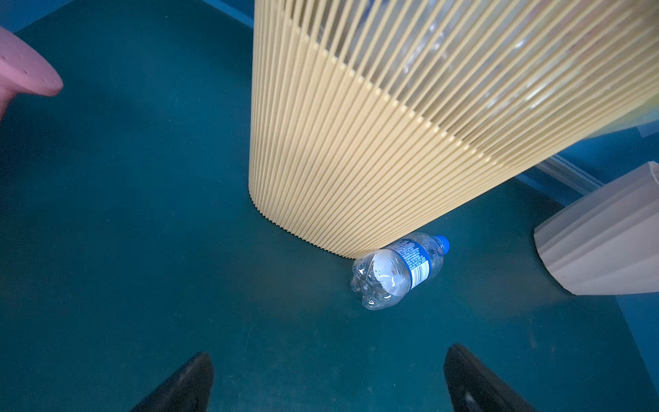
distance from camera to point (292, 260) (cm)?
27.5 cm
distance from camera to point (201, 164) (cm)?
28.0 cm
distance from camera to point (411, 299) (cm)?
31.7 cm
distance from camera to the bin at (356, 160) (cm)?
16.4 cm
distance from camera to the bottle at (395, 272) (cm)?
24.8 cm
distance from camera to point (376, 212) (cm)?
20.8 cm
